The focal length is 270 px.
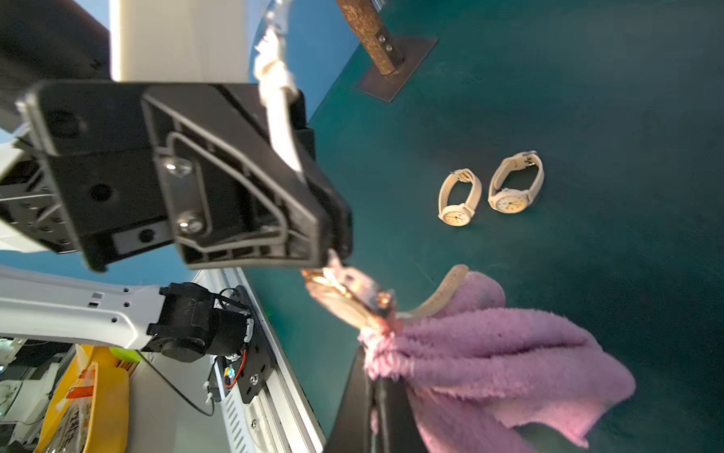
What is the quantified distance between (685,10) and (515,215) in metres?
0.277

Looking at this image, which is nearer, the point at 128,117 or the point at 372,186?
the point at 128,117

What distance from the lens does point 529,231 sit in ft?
0.930

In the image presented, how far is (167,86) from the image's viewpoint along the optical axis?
0.309ft

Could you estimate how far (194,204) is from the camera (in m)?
0.103

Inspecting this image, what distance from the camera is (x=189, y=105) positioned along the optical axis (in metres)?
0.090

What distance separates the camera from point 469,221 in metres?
0.327

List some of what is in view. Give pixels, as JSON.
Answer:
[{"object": "dial", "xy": [350, 295]}]

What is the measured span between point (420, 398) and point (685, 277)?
0.846 feet

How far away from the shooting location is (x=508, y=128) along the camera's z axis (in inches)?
13.61

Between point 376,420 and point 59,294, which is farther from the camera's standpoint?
point 59,294

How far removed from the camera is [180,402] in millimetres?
532

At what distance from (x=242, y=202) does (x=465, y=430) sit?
0.111 m

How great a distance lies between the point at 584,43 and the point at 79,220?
19.70 inches

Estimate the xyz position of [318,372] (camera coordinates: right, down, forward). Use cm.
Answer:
(-5.6, 17.9, 37.3)

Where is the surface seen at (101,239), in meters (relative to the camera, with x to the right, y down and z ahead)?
(-0.100, 0.004, 0.107)

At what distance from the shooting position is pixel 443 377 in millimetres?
91

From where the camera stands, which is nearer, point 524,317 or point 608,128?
point 524,317
